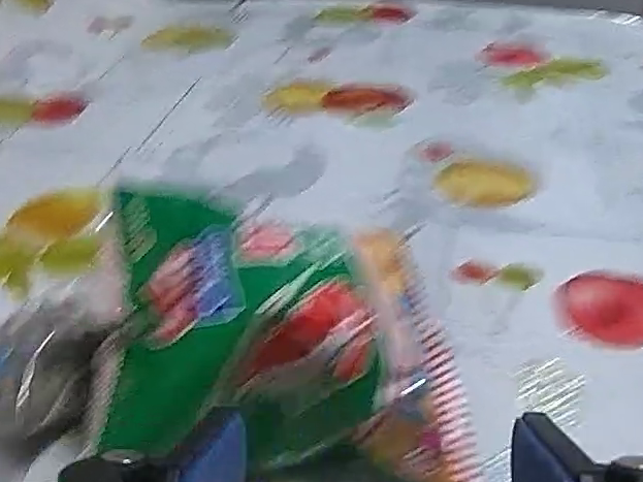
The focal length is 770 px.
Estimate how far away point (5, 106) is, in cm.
53.1
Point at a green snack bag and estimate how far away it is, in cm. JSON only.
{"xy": [249, 314], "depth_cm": 21.0}
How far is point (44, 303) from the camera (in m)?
0.338
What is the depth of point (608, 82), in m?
0.582
